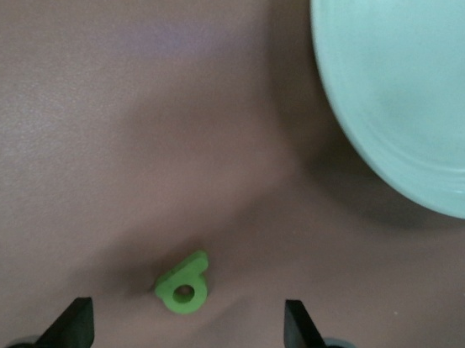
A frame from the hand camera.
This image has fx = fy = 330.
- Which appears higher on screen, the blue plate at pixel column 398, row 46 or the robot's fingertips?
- the blue plate at pixel column 398, row 46
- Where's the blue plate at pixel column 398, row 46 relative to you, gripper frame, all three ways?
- right 9.7cm, up 12.7cm and back 0.0cm
